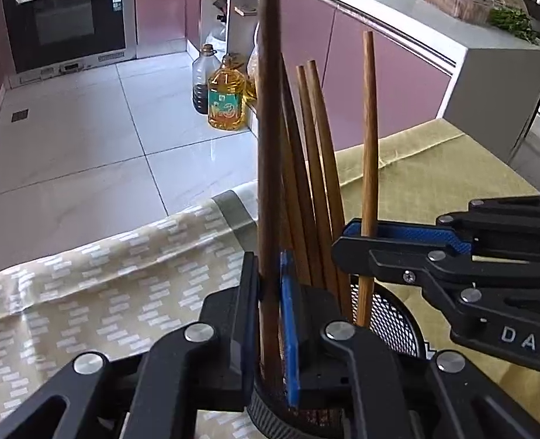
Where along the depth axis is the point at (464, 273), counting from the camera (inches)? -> Approx. 4.4 inches
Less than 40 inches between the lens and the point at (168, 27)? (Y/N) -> N
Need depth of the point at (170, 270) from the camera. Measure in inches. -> Approx. 11.1 inches
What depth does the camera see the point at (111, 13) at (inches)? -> Approx. 68.8 inches
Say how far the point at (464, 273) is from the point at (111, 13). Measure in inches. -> Approx. 90.1 inches
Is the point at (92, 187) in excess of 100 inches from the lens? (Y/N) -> N
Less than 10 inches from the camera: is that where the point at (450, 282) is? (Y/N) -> Y
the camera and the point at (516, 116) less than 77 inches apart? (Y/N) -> Y
